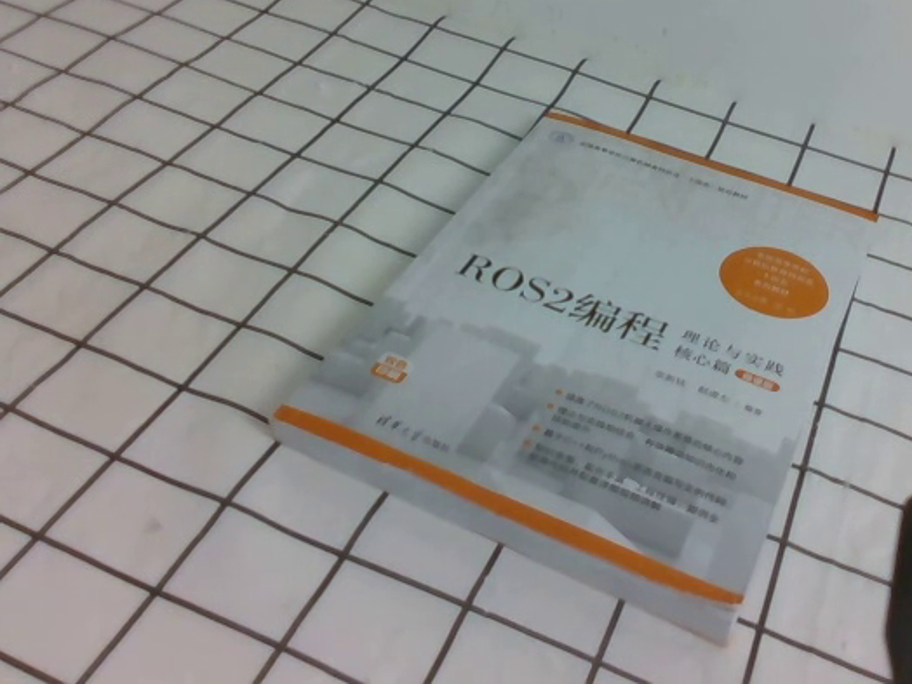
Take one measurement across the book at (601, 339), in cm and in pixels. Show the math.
True span ≈ 18.8 cm
Edges: (419, 255), (801, 431)
Apparent span = √((801 - 419)² + (431 - 255)²) = 421 px
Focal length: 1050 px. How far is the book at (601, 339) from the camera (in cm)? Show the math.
Distance = focal length · true span / apparent span = 1050 · 18.8 / 421 = 46.9 cm
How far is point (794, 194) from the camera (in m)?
0.56
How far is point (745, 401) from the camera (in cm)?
43.9
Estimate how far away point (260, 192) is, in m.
0.53
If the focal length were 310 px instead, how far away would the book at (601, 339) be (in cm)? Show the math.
Distance = focal length · true span / apparent span = 310 · 18.8 / 421 = 13.8 cm
